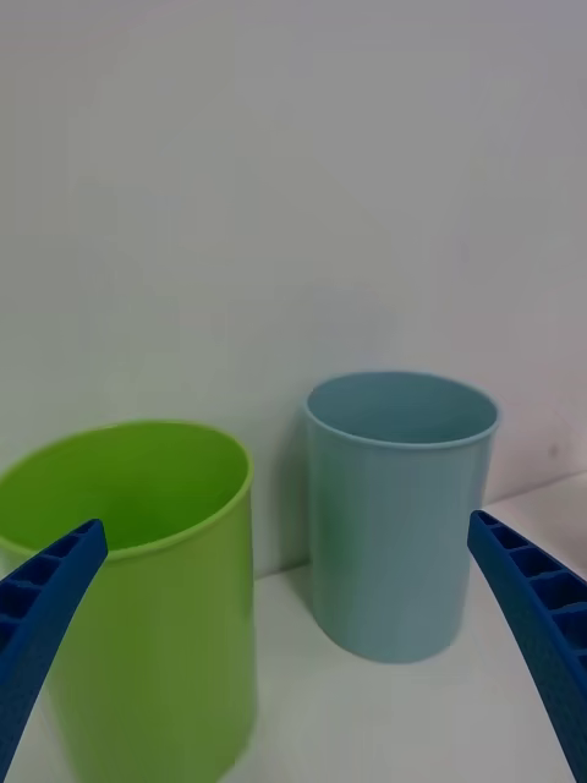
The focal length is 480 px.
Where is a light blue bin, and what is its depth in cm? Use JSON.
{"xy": [399, 538], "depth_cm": 37.6}
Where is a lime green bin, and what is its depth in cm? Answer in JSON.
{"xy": [147, 612], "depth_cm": 26.0}
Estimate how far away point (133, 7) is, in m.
0.318
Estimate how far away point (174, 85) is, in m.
0.342
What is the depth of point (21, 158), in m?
0.322
